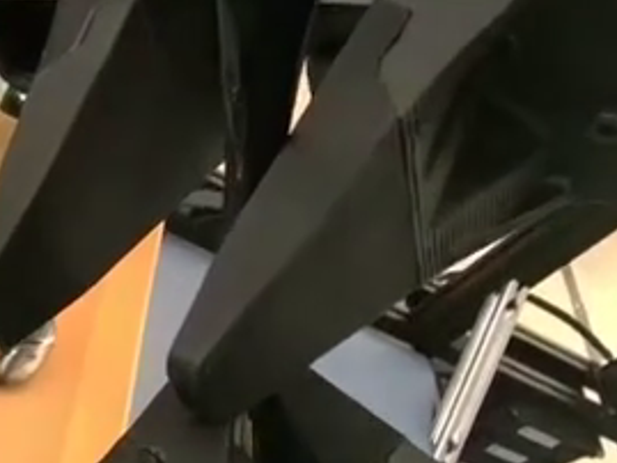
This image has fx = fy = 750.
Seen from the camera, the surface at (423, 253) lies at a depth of 9 cm.
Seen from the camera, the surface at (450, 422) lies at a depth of 59 cm.
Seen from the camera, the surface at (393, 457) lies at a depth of 7 cm.
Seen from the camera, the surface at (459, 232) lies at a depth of 10 cm.
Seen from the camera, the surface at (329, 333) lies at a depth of 8 cm.
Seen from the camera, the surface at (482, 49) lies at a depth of 8 cm.
